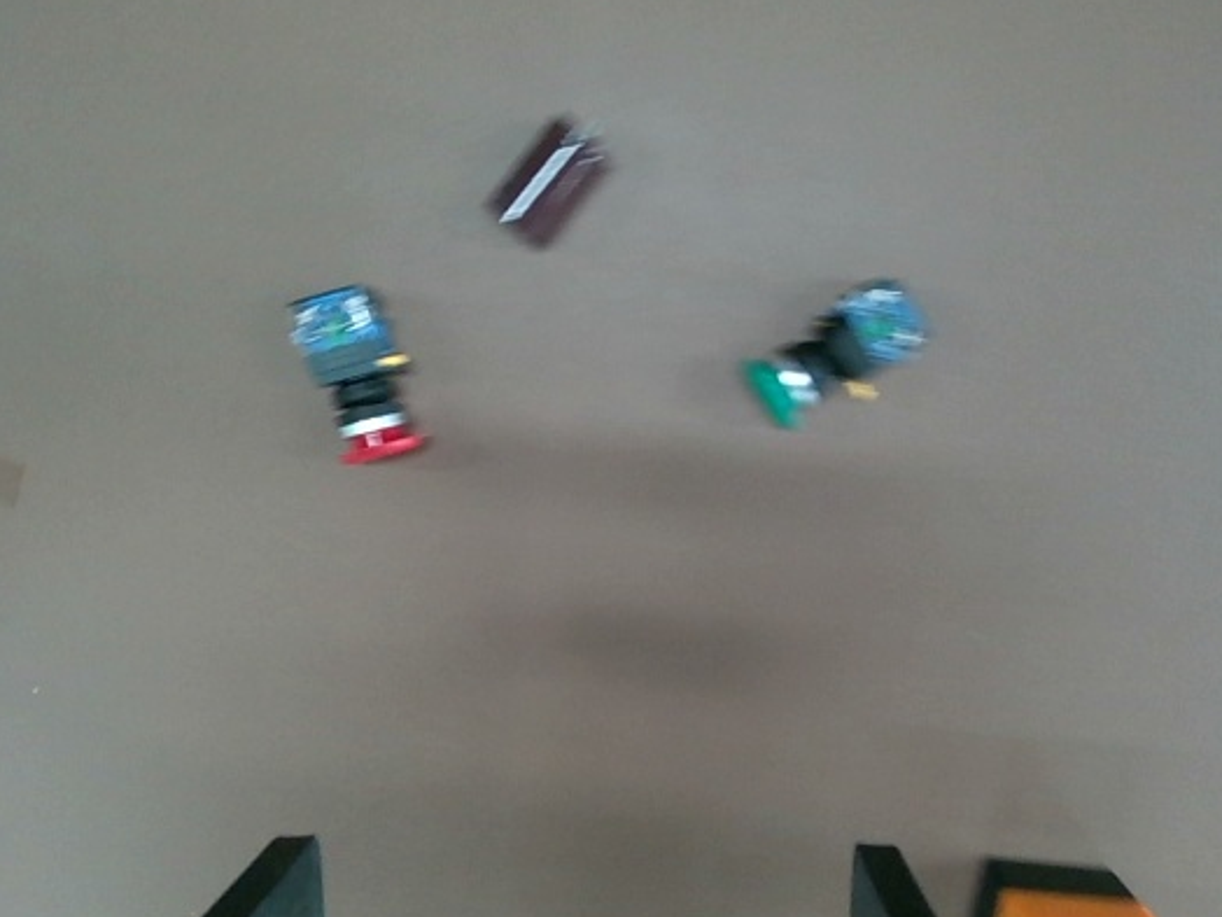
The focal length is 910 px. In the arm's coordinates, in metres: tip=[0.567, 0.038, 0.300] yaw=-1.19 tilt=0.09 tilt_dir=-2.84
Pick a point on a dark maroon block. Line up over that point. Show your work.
Dark maroon block: at (563, 166)
Where the gripper would land: (630, 533)
Offset right in the picture ≈ -0.025 m
Offset up in the picture ≈ 0.171 m
Picture right, in the arm's axes = (cos(yaw), sin(yaw)) = (cos(-1.19), sin(-1.19)) = (0.372, -0.928)
Picture up, in the arm's axes = (-sin(yaw), cos(yaw)) = (0.928, 0.372)
Move = offset right × picture right + offset up × picture up = -0.025 × (0.372, -0.928) + 0.171 × (0.928, 0.372) = (0.149, 0.087) m
Target = tip + move = (0.567, 0.038) + (0.149, 0.087) = (0.716, 0.125) m
Distance to move = √(0.149² + 0.087²) = 0.173 m
Lined up before moving (within 0.02 m)? 0.173 ≥ 0.02, so no
